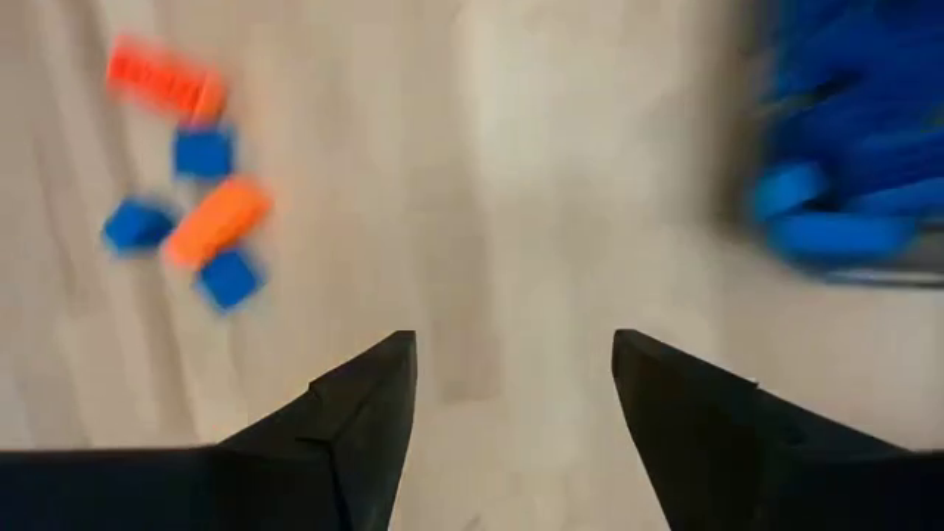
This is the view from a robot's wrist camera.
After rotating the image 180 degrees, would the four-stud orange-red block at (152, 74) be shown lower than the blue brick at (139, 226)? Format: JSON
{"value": "yes"}
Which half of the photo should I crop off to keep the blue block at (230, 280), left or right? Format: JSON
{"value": "right"}
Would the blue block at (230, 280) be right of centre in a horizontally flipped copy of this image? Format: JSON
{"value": "yes"}
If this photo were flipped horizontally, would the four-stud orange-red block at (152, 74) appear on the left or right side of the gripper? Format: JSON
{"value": "right"}
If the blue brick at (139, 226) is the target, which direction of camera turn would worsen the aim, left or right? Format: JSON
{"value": "right"}
